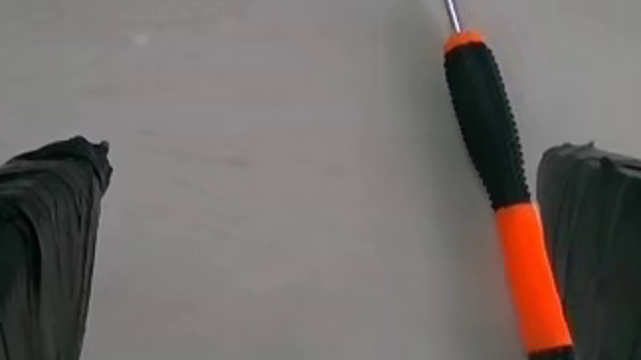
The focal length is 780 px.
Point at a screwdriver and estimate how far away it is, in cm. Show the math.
Pixel: (481, 105)
Opposite edges: (468, 147), (516, 134)
Span in the image = √((516 − 468)² + (147 − 134)²) = 50 px
Actual span ≈ 1.2 cm
Depth = focal length × actual span ÷ span in the image = 780 × 1.2 ÷ 50 = 18.7 cm
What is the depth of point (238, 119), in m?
0.19
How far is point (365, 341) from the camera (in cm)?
17.4
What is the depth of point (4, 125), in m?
0.19
